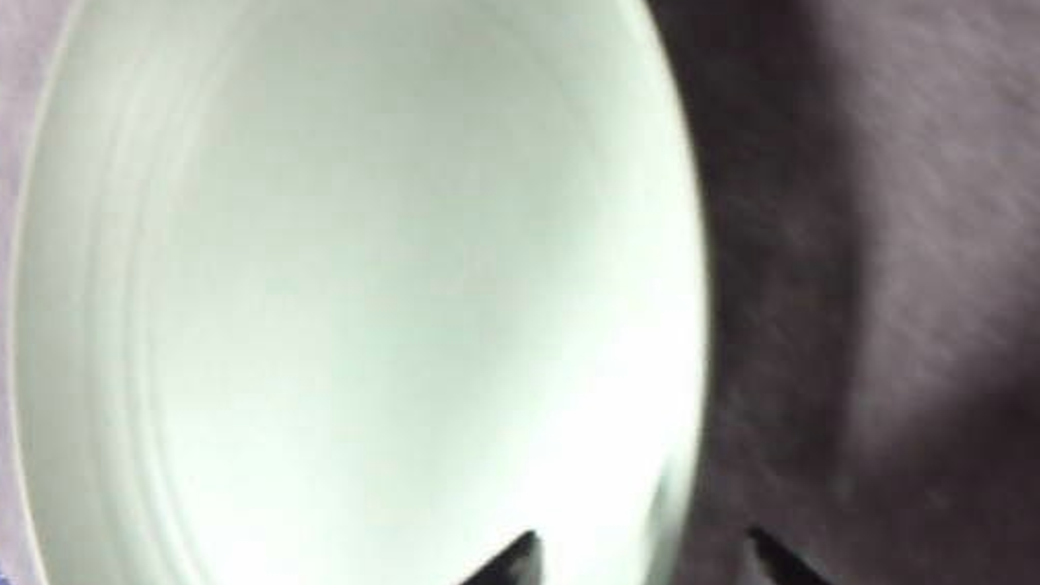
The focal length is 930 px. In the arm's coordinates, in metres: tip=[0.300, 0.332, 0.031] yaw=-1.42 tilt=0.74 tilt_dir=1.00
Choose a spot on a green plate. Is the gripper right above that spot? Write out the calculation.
Green plate: pixel (361, 314)
Where the gripper would land: (649, 552)
Gap right in the picture ≈ -0.085 m
Gap up in the picture ≈ 0.044 m
Picture right, in the arm's axes = (cos(yaw), sin(yaw)) = (cos(-1.42), sin(-1.42)) = (0.150, -0.989)
Picture up, in the arm's axes = (-sin(yaw), cos(yaw)) = (0.989, 0.150)
Move = gap right × picture right + gap up × picture up = -0.085 × (0.150, -0.989) + 0.044 × (0.989, 0.150) = (0.031, 0.091) m
New position = tip + move = (0.300, 0.332) + (0.031, 0.091) = (0.331, 0.423) m
Distance to move = √(0.031² + 0.091²) = 0.096 m
Lined up (within 0.02 m)? 0.096 ≥ 0.02, so no
